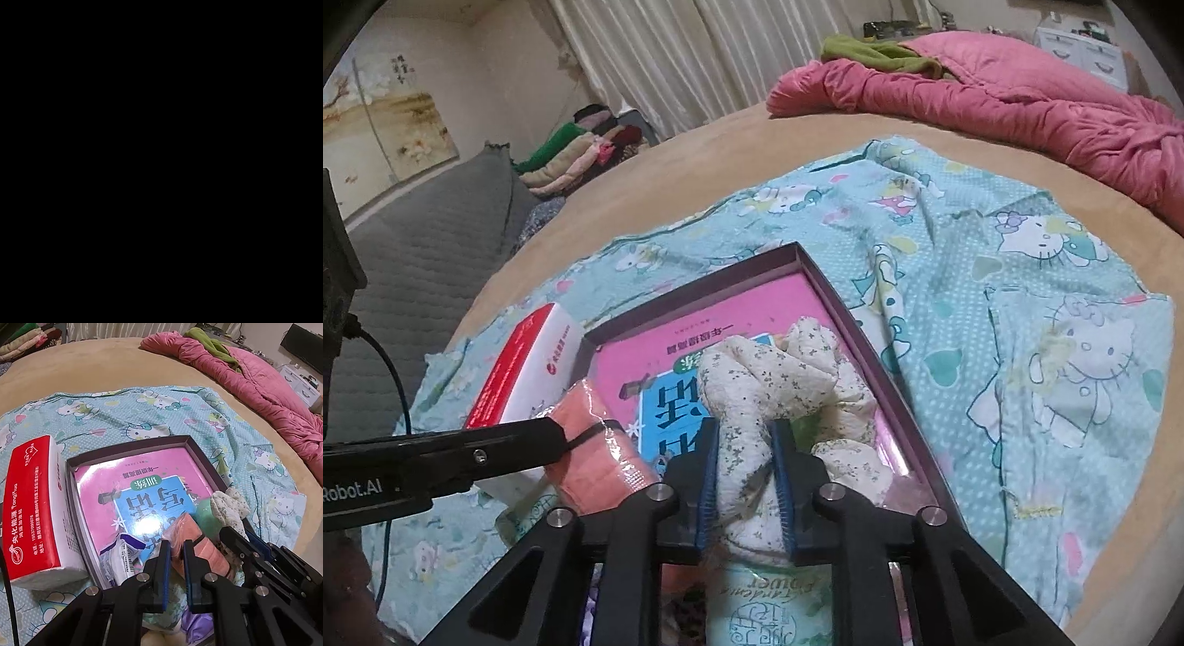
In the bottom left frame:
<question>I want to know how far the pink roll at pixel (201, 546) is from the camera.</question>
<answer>About 13.1 centimeters.</answer>
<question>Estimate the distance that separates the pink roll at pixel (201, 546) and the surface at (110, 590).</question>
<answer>About 8.8 centimeters.</answer>
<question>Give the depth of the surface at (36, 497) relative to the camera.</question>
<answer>About 12.9 centimeters.</answer>
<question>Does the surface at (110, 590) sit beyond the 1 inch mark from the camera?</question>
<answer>Yes.</answer>
